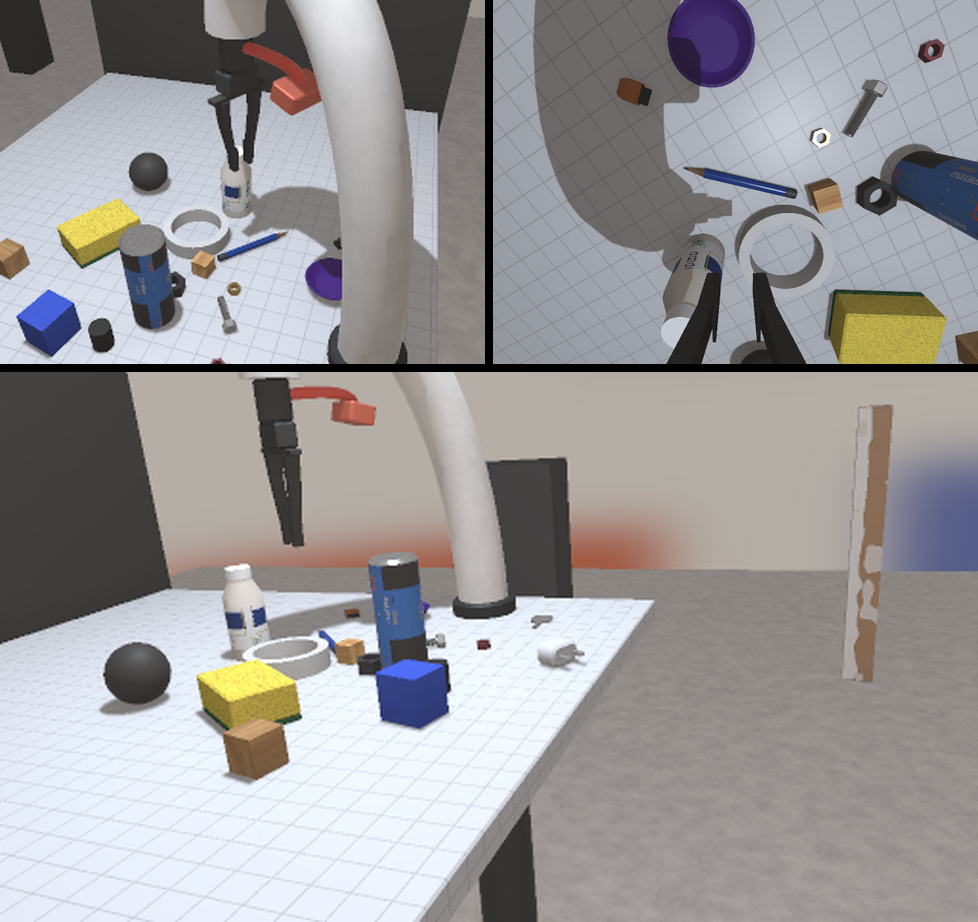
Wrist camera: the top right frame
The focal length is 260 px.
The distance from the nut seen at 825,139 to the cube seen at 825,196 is 0.06m.
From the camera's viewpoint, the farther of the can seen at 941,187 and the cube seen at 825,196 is the cube.
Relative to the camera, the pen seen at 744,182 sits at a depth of 0.27m.
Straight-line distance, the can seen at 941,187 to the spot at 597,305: 0.38m.
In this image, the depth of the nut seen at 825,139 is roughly 0.26m.
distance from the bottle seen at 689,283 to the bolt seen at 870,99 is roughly 0.23m
